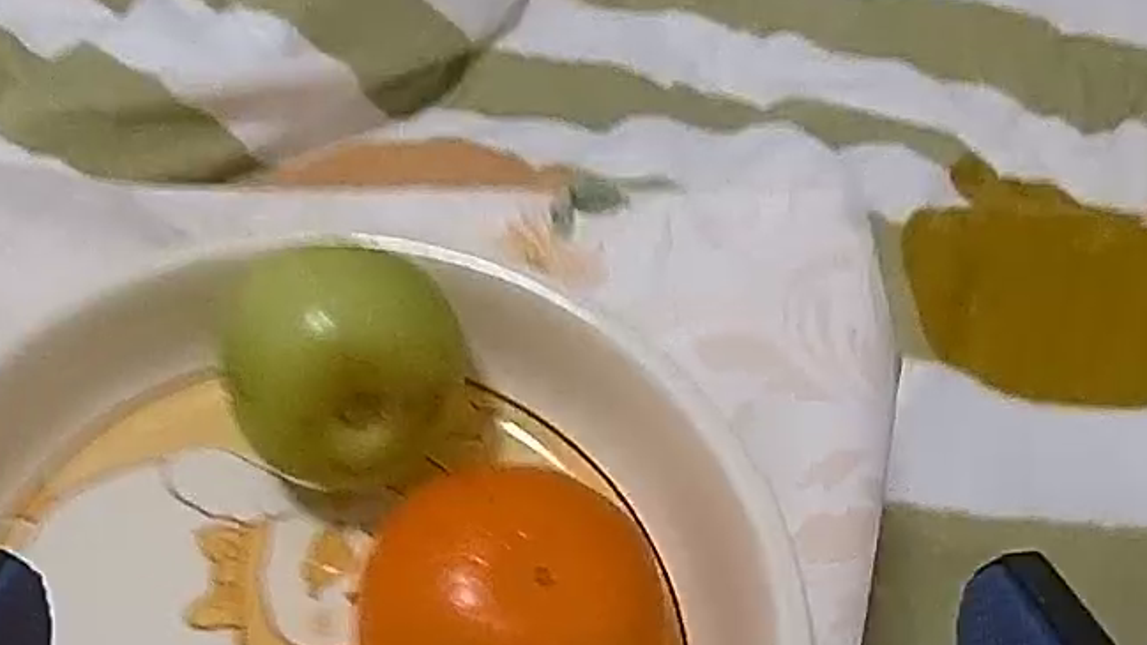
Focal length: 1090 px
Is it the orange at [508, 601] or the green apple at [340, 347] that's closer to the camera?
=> The orange
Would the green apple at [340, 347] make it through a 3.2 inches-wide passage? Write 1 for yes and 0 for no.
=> 1
